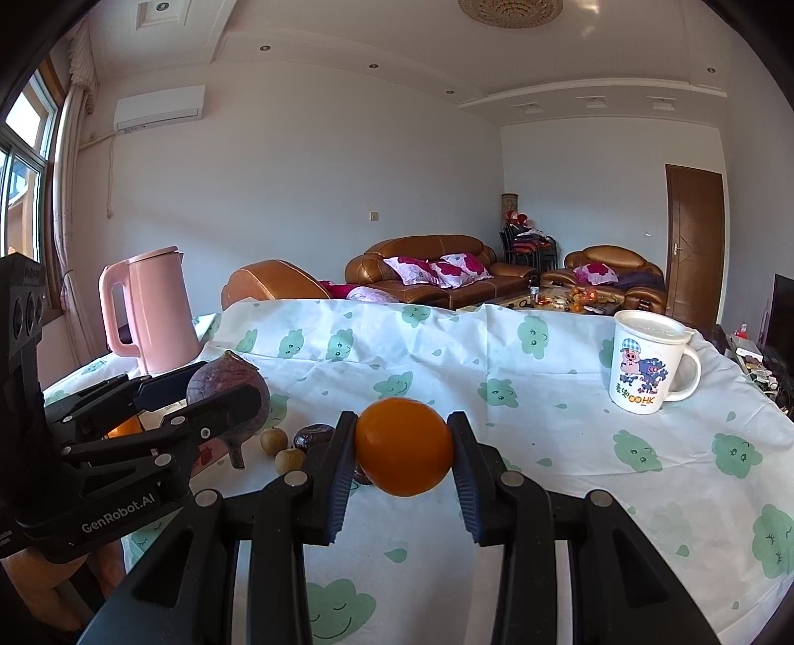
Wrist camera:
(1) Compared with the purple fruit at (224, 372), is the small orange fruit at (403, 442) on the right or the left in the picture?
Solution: Right.
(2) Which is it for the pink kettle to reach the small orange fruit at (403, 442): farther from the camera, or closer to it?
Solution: Closer.
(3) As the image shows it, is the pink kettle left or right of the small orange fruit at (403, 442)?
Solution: Left.
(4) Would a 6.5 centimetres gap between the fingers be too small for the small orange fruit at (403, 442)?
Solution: No.
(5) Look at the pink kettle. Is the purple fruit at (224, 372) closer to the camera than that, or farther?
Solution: Closer.
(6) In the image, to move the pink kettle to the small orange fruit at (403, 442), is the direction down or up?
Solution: Down.
